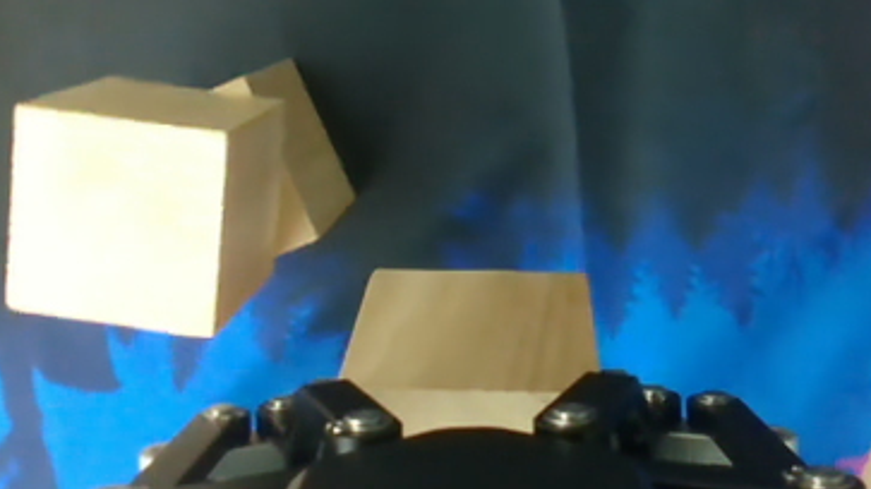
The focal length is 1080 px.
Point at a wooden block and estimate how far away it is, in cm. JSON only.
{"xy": [147, 171], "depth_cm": 29.5}
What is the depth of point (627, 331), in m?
0.409
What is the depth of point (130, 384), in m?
0.429
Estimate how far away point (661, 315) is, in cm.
40.7
